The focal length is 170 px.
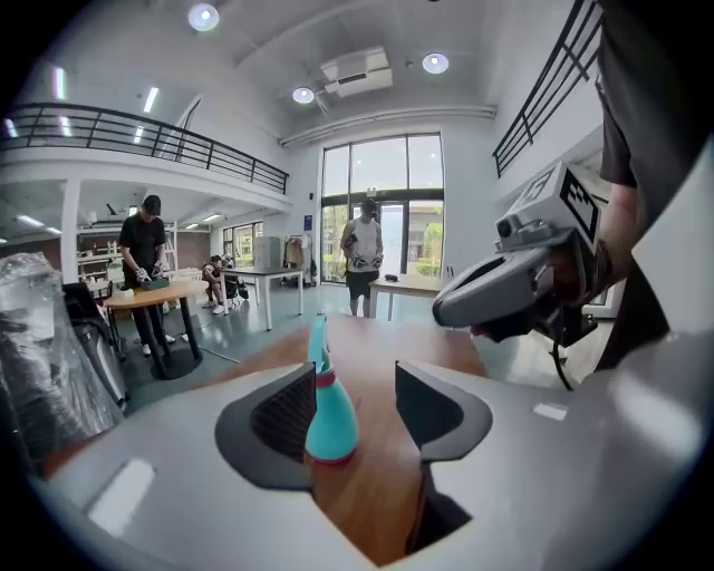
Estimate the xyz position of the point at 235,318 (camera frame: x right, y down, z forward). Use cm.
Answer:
(-188.2, 59.0, 227.6)

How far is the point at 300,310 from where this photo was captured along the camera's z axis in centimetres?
262.9

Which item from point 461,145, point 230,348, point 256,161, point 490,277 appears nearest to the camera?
point 490,277

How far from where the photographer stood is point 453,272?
3542mm

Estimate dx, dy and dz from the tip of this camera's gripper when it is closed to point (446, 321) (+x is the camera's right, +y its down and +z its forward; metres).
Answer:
(0.075, -0.016, 0.033)

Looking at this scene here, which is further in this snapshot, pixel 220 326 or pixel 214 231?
pixel 214 231

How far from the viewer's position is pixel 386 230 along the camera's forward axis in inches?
166.02

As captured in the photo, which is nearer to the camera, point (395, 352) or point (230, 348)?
point (395, 352)

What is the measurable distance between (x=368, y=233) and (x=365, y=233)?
3.8cm

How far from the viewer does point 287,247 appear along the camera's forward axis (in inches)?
180.49

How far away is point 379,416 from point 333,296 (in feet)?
12.177

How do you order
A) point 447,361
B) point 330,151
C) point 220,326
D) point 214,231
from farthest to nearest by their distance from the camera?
point 214,231 > point 330,151 > point 220,326 > point 447,361

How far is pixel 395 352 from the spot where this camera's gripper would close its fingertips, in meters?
0.386

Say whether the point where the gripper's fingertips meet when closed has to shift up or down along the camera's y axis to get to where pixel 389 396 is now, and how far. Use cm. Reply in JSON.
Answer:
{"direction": "down", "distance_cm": 17.6}

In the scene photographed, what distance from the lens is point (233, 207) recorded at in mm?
4196

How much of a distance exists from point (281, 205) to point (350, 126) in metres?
2.945

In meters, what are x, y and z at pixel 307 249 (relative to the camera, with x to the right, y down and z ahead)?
(-1.397, -0.896, 4.636)

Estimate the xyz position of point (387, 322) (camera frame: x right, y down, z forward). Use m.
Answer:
(0.126, 0.172, 0.668)

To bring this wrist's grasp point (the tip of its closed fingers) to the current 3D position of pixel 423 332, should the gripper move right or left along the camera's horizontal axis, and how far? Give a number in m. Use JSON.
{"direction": "right", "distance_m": 0.235}

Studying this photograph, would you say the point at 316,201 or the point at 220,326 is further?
the point at 316,201

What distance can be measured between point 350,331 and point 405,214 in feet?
13.375

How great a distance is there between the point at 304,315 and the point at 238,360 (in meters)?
1.373

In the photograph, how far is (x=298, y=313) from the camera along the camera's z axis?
8.788 ft

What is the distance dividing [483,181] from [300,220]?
4905 millimetres

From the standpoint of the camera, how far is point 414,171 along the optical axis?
147.18 inches

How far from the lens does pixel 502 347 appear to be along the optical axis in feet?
5.425

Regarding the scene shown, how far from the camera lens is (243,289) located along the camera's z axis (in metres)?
2.996
